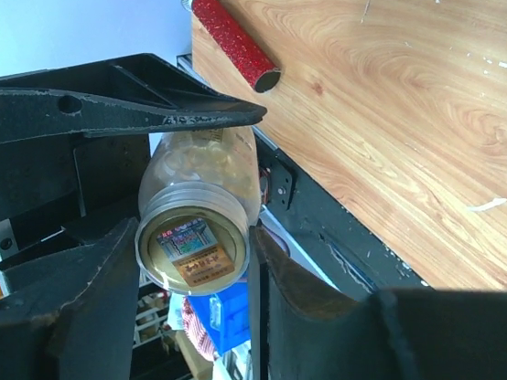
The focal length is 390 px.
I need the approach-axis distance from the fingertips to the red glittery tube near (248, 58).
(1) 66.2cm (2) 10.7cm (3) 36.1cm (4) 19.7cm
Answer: 3
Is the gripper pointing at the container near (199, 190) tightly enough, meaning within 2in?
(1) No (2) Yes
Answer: 2
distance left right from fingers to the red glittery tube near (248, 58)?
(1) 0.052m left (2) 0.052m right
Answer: 2
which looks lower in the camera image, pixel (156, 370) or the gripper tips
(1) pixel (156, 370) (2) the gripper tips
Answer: 1
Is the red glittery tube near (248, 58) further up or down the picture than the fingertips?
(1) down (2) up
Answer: 2
